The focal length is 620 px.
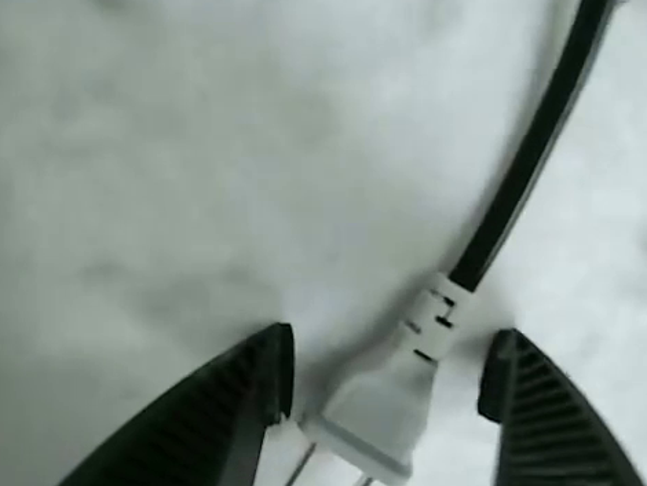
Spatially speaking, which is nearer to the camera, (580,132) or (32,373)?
(580,132)

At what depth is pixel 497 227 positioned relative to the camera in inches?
4.45

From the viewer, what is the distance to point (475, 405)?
0.130m

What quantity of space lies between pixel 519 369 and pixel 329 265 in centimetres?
3.9

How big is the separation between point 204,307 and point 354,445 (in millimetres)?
39

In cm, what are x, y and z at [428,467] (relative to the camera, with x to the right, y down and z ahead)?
(2.3, 5.0, 13.8)

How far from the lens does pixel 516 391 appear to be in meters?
0.106

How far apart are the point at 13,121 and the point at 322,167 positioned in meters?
0.054

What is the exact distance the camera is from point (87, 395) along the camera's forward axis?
132 mm

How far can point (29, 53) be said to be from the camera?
0.104 m

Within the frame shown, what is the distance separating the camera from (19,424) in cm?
13.5

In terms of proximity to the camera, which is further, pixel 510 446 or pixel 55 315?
pixel 55 315

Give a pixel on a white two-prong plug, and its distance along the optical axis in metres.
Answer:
(382,412), 0.120 metres

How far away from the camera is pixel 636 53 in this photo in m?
0.102

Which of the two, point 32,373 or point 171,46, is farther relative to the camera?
point 32,373

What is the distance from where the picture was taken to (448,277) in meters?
0.118

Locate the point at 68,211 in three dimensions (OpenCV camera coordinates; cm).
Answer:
(-4.7, -0.6, 11.5)

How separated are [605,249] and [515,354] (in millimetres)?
25

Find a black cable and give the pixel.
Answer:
(547, 108)
